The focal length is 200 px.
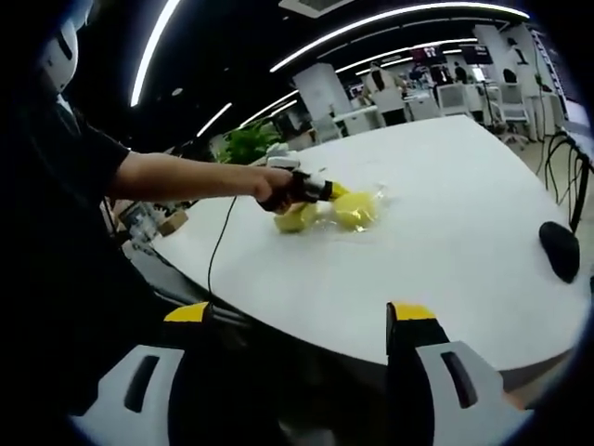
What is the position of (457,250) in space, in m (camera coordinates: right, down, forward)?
(0.212, 0.041, 0.197)

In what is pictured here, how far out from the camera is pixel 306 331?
0.216m

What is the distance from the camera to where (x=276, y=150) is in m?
0.395

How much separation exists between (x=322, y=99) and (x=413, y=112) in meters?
3.148

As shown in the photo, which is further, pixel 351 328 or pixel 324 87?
pixel 324 87

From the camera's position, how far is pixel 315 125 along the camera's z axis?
330.6 cm

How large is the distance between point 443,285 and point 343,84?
6240 mm

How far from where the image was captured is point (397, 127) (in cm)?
88.8

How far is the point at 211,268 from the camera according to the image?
476 millimetres

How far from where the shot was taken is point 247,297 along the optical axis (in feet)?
1.049

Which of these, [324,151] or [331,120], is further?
[331,120]

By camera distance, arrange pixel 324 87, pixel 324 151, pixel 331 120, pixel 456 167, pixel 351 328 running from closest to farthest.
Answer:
pixel 351 328, pixel 456 167, pixel 324 151, pixel 331 120, pixel 324 87

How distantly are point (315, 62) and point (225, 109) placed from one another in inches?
109.85

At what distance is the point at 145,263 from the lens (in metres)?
0.414

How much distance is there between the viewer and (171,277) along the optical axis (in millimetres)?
429

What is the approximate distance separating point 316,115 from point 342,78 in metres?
1.528

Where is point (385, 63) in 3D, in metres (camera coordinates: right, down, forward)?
(2.432, -4.391, 3.781)

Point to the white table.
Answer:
[445, 223]
